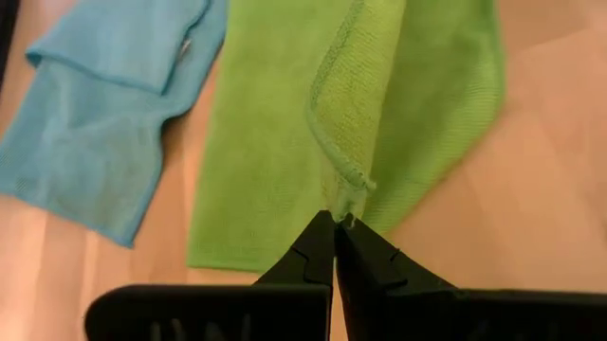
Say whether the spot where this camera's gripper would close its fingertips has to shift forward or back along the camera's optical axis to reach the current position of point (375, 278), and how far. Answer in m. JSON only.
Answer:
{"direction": "back", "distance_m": 0.048}

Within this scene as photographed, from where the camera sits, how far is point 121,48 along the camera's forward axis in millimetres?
294

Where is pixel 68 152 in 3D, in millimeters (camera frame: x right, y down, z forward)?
(-213, -18, 273)

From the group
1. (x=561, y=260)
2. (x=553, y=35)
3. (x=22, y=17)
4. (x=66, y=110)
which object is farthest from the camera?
(x=22, y=17)

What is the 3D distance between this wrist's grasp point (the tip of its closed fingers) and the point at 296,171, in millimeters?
102

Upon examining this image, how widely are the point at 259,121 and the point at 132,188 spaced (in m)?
0.118

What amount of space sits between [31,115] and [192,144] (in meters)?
0.185

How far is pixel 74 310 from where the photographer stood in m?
0.229

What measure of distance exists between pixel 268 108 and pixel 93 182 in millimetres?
166

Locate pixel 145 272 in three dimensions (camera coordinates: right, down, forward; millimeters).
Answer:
(-117, 72, 222)

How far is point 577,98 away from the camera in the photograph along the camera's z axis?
0.173 m

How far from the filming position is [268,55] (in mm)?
246

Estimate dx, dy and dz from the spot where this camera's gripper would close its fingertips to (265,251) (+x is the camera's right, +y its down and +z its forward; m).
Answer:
(-0.037, 0.032, 0.090)

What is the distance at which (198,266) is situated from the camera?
210 millimetres

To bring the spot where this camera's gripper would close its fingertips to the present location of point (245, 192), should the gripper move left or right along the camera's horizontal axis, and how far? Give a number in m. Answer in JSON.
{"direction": "left", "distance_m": 0.053}

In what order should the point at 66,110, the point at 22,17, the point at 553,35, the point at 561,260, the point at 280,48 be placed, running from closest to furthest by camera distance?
the point at 561,260, the point at 553,35, the point at 280,48, the point at 66,110, the point at 22,17

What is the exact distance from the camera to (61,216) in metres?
0.261

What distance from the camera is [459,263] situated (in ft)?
0.543

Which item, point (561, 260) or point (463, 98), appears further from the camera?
point (463, 98)

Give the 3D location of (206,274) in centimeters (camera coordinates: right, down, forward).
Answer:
(-6.8, 6.9, 20.8)

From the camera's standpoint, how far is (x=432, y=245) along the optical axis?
0.565ft

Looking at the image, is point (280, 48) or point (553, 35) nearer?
point (553, 35)

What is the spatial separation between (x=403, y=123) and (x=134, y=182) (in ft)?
0.693

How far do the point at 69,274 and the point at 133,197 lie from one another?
0.079 meters

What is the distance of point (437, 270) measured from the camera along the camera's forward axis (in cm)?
16.8

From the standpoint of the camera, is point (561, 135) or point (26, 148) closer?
point (561, 135)

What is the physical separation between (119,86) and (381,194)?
260 millimetres
